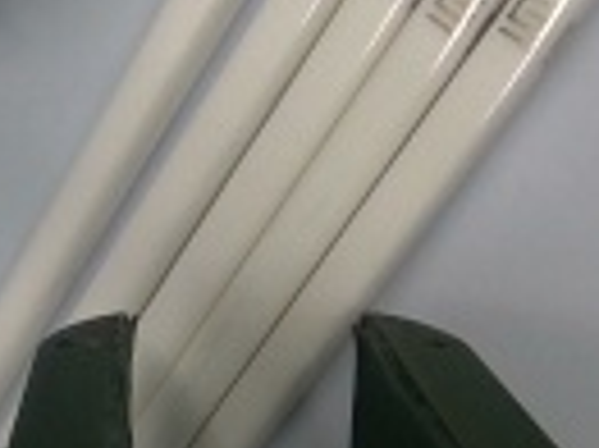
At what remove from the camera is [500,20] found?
4.27 inches

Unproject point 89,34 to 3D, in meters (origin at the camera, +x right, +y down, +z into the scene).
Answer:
(-0.026, -0.024, 0.125)

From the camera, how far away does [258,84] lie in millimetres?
113

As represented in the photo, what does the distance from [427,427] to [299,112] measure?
0.152 ft

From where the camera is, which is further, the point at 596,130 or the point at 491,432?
the point at 596,130

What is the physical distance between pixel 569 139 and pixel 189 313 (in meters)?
0.045

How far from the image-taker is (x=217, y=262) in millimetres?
113

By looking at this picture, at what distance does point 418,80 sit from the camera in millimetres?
109

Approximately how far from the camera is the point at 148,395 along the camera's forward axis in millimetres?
114

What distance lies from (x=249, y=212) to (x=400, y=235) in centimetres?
1.7

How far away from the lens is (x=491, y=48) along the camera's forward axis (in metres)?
0.108

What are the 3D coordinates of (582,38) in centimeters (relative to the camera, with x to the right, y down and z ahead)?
(2.9, -1.9, 11.2)

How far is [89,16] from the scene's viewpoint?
125 mm

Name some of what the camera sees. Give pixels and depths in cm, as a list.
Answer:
- chopsticks (340, 66): 11.1 cm

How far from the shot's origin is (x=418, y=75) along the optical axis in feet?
0.359

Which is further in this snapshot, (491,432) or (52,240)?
(52,240)
